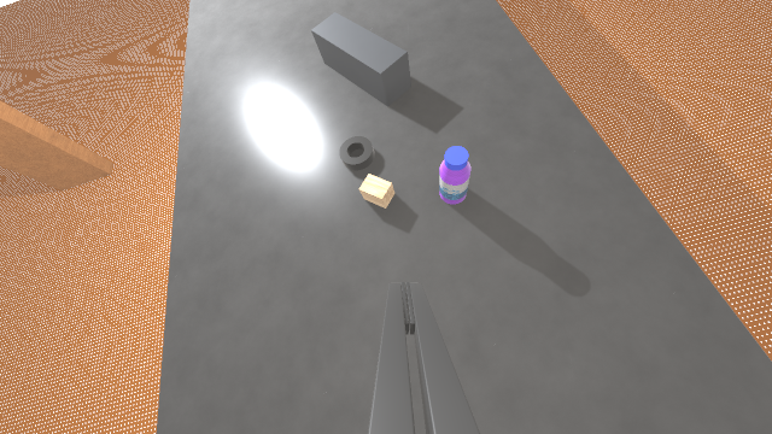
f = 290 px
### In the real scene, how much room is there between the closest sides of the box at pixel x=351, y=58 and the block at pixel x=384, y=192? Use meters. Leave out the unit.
0.17

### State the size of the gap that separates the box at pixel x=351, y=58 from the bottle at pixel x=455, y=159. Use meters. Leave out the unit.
0.20

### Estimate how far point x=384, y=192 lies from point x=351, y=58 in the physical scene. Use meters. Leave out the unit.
0.27

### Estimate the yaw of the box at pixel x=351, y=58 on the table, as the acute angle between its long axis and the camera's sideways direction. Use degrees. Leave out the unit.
47

